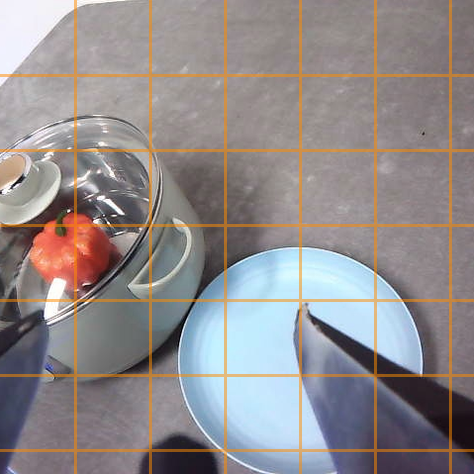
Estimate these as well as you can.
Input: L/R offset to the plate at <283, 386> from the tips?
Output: 9.6cm to the right.
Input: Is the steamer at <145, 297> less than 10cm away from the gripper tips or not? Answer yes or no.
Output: No.
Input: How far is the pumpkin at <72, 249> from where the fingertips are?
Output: 31.2cm.
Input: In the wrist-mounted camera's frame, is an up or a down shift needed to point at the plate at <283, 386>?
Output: Down.
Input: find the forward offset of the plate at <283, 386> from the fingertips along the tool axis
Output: 19.6cm.
